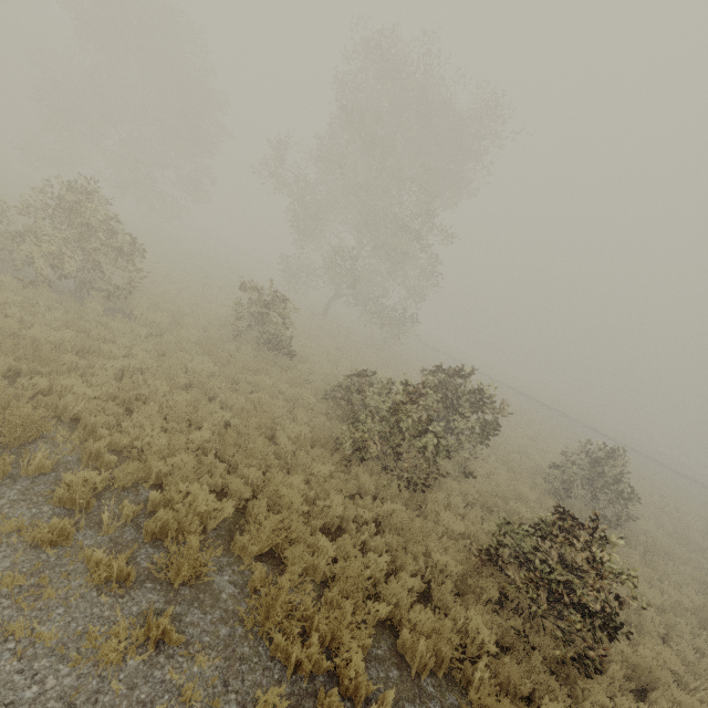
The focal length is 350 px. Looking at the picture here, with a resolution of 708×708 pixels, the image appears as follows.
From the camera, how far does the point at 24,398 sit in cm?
619

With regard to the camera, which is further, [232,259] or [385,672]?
[232,259]

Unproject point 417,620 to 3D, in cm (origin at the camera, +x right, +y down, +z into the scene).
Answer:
(97, 407, 541)

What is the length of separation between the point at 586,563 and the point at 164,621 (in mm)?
6287

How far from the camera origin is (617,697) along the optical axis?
6.23 meters

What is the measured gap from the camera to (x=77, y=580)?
4207 mm

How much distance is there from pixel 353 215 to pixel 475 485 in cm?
2483

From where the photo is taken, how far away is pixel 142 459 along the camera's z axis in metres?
6.35

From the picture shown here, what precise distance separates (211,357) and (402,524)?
7.66 meters

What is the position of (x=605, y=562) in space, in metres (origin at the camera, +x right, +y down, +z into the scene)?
(4.31, 3.57, 6.07)

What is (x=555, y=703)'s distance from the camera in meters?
5.12

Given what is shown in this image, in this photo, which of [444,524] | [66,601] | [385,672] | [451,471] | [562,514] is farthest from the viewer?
[451,471]

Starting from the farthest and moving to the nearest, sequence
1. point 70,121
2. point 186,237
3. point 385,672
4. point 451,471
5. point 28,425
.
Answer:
point 186,237, point 70,121, point 451,471, point 28,425, point 385,672

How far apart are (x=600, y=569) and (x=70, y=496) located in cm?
846

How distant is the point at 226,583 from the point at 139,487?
88.1 inches

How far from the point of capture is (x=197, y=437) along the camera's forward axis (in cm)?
738

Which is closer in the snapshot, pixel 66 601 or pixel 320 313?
pixel 66 601

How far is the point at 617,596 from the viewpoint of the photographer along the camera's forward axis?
591cm

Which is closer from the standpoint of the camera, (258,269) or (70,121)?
(70,121)

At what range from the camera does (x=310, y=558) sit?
5.96 meters

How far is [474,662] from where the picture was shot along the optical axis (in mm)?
5777
